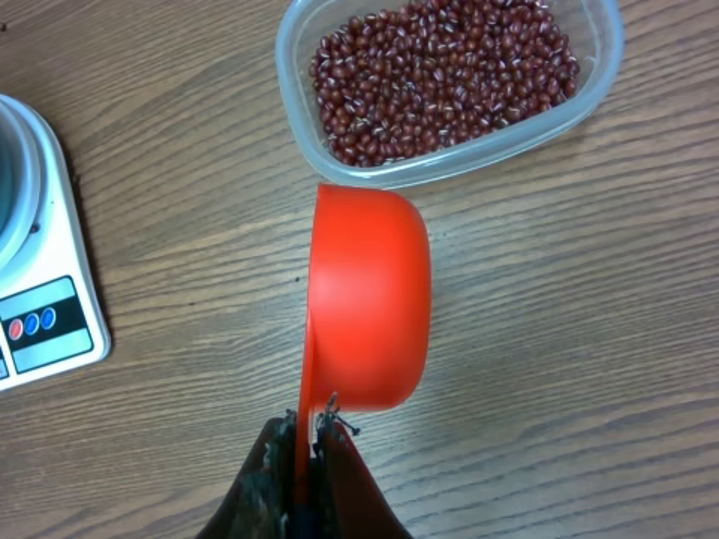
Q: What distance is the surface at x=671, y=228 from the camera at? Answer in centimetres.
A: 28.8 centimetres
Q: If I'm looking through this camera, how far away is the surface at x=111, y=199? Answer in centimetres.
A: 33.9 centimetres
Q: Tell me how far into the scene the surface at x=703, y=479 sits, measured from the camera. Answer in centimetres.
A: 27.9 centimetres
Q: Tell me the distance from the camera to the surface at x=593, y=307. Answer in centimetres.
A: 29.2 centimetres
